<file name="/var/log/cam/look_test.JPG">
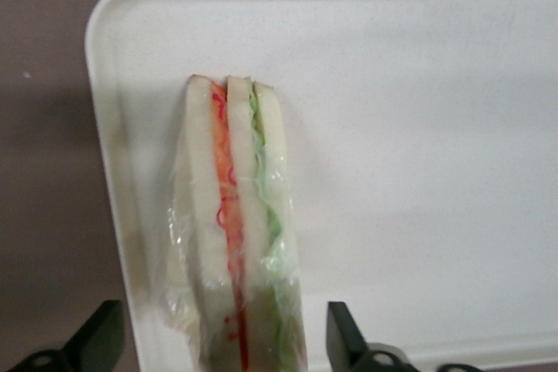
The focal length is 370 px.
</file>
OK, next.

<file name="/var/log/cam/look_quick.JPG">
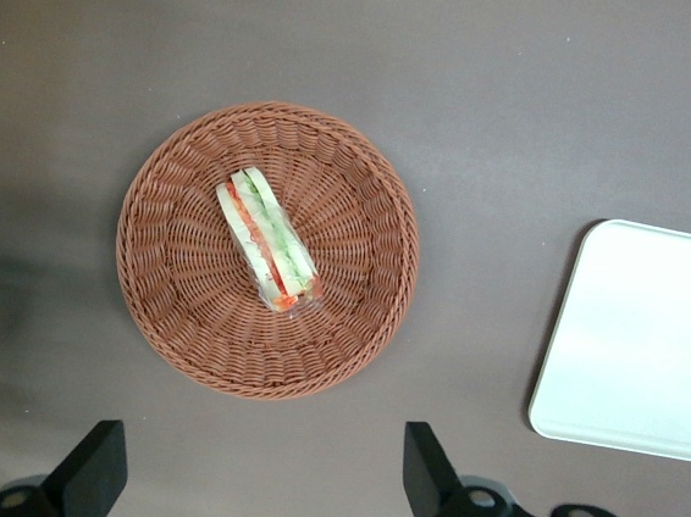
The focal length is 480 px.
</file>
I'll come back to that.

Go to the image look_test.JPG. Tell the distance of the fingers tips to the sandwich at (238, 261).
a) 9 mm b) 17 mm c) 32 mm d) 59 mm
c) 32 mm
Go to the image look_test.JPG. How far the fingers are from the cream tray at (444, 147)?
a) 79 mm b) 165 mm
b) 165 mm
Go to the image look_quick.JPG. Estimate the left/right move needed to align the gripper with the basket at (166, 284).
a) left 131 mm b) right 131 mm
a) left 131 mm
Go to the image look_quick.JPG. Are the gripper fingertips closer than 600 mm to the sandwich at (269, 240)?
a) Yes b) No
a) Yes
